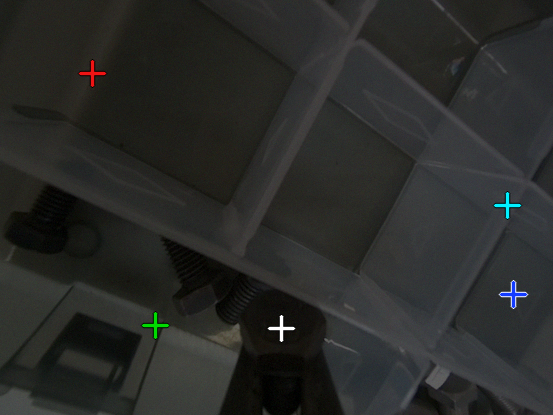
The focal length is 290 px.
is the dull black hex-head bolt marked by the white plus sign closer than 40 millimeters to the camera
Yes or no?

no

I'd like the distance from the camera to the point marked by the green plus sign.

135 millimeters

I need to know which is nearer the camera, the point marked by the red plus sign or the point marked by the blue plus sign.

the point marked by the red plus sign

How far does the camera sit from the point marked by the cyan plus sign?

93 millimeters

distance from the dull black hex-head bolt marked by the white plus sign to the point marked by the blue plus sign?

136 millimeters

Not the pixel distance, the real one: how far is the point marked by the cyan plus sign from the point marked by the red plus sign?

152 millimeters

